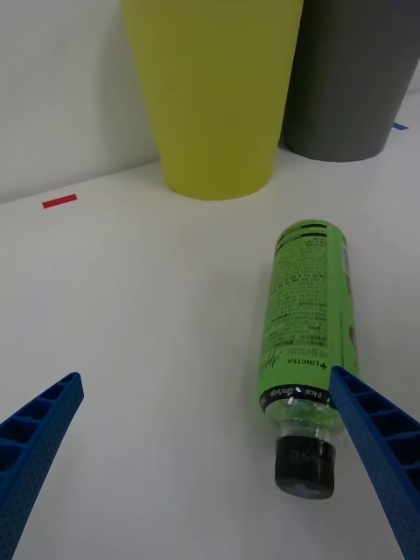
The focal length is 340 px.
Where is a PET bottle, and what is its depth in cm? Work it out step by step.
Position in the image: (309, 323)
Endpoints: (261, 353), (358, 364)
Apparent size = sqrt((358 - 261)^2 + (364 - 353)^2) = 98 px
Real size ≈ 5.9 cm
Distance = focal length * real size / apparent size = 340 * 5.9 / 98 = 20.5 cm
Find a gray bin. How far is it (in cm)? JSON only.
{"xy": [349, 79], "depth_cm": 43.0}
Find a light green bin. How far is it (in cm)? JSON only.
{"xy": [215, 87], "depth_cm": 34.7}
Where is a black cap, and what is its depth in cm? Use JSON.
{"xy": [305, 461], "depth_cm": 17.5}
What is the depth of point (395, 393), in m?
0.235
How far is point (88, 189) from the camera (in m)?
0.495
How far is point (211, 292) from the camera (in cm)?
32.6
